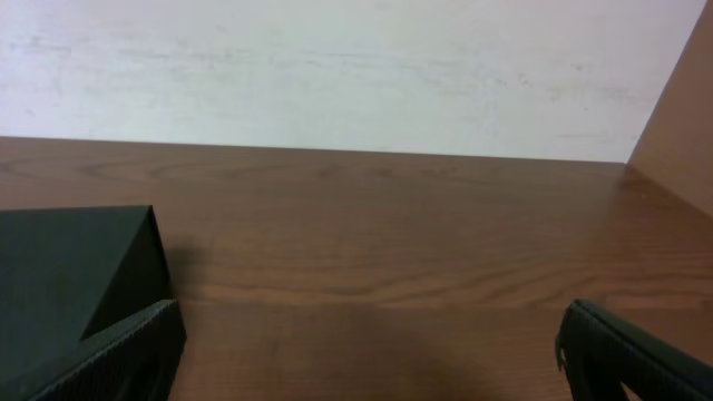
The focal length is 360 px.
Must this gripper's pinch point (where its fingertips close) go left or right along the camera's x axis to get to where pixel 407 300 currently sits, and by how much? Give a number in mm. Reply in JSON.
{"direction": "right", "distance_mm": 50}

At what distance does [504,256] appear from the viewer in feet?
1.315

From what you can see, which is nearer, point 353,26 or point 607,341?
point 607,341

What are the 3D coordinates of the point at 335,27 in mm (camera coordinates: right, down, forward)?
(-25, -250, 524)

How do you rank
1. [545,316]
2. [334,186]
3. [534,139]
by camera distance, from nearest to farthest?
[545,316] → [334,186] → [534,139]

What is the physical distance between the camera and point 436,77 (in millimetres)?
568

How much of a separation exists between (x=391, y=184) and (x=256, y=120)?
24.6cm

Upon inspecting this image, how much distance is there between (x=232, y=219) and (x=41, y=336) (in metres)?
0.244

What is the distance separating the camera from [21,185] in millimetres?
460

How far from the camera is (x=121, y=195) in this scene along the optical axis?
45.4cm

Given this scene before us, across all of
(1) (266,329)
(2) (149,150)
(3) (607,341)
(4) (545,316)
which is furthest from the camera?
(2) (149,150)

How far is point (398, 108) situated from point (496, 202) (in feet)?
0.709

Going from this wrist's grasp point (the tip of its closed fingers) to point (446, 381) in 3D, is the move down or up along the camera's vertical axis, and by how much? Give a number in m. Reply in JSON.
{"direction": "down", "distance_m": 0.101}

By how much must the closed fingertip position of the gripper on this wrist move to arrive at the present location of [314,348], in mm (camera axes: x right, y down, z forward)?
(-30, 83, 190)

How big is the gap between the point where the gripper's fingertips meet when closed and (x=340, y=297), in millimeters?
244

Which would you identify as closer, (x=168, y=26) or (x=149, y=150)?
(x=168, y=26)

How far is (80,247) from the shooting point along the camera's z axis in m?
0.244

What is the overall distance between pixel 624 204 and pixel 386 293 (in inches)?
16.39

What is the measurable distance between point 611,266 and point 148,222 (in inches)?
18.27

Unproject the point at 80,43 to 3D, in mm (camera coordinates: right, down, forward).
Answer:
(-395, -225, 519)

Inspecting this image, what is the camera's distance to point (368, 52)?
544mm

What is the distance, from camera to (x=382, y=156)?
2.001 ft

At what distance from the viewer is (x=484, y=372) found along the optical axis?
0.904ft

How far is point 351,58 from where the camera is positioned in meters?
0.548

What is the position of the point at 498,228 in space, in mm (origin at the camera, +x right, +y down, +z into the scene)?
(180, 37, 446)

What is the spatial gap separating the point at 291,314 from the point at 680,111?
0.667 metres

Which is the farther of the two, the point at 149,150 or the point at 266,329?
the point at 149,150
